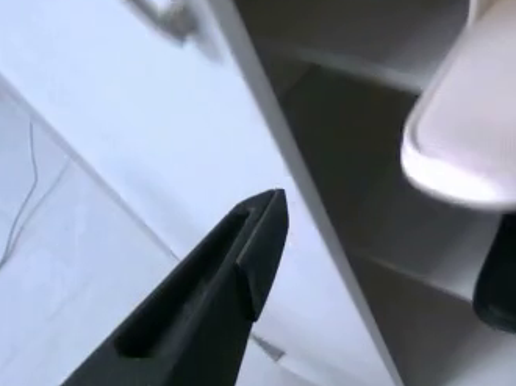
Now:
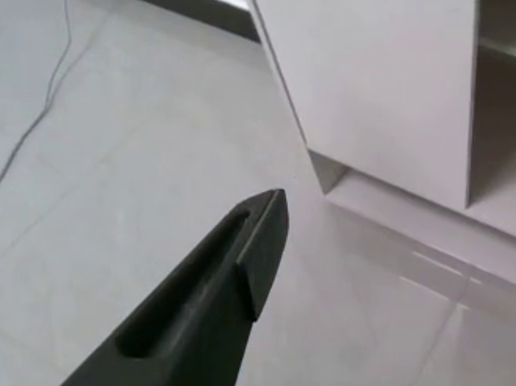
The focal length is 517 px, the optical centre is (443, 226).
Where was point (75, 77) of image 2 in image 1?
[40, 218]
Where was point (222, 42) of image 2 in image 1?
hidden
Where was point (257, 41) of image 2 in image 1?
hidden
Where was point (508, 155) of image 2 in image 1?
[462, 340]
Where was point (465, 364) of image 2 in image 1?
out of view
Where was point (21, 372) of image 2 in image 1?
out of view
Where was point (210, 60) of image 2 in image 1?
hidden
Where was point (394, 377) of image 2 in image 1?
out of view
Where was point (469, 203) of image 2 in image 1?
out of view
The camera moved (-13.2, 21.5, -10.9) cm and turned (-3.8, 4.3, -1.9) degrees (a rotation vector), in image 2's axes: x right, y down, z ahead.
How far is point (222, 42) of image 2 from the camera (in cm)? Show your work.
In image 1: hidden, so can't triangulate
Depth by eye: about 117.4 cm
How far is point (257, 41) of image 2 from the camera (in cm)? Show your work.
In image 1: hidden, so can't triangulate
Depth by eye: about 116.0 cm
